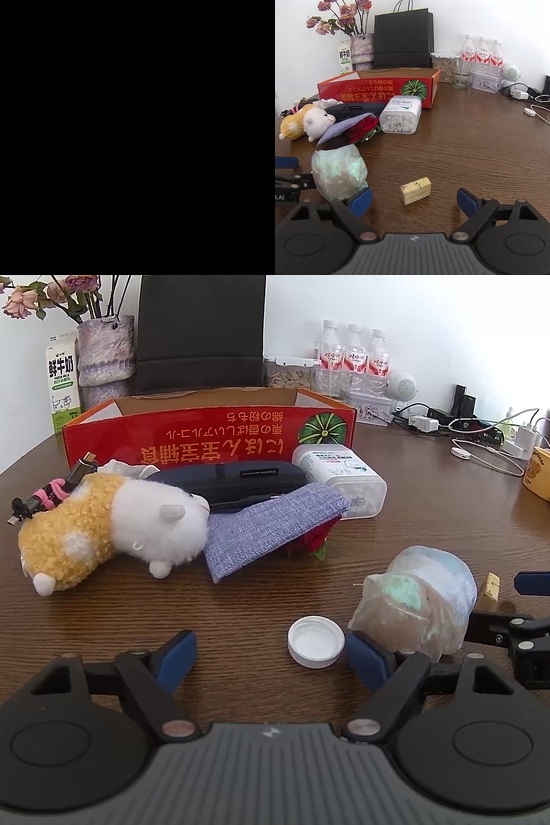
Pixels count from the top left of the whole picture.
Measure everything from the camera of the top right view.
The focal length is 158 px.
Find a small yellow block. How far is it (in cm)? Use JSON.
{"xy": [416, 190], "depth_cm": 15.4}
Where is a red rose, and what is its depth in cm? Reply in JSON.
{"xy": [364, 129], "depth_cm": 23.1}
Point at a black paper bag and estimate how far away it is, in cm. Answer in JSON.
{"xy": [403, 38], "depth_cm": 51.9}
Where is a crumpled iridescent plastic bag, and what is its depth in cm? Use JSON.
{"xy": [339, 171], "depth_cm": 13.3}
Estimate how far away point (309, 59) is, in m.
0.789
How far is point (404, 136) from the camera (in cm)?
26.8
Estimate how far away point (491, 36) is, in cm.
48.5
